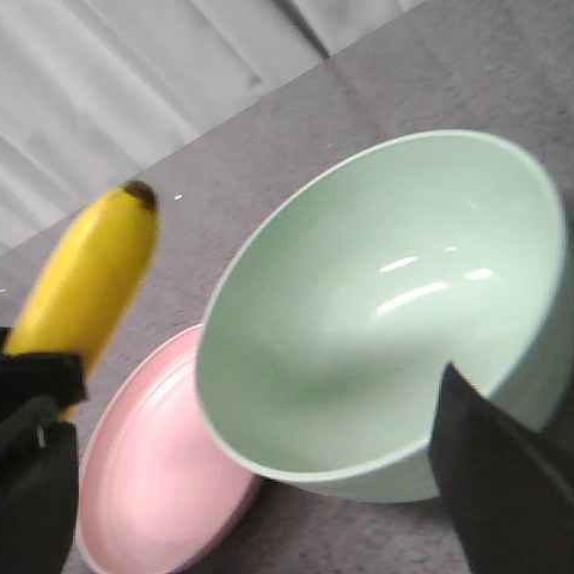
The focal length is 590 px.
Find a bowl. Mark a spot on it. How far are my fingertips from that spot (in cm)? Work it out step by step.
Where the fingertips would meet: pixel (253, 434), depth ≈ 11.7 cm
Bowl: pixel (421, 256), depth ≈ 35.8 cm
Forward = object depth − fingertip depth = 35.8 − 11.7 = 24.1 cm
Right of the fingertips ≈ 10.8 cm
Down from the fingertips ≈ -4.2 cm
Distance = √(forward² + right² + down²) = √(24.1² + 10.8² + (-4.2)²) = 26.7 cm
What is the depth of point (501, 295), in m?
0.320
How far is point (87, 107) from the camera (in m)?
0.862
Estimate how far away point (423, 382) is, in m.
0.327
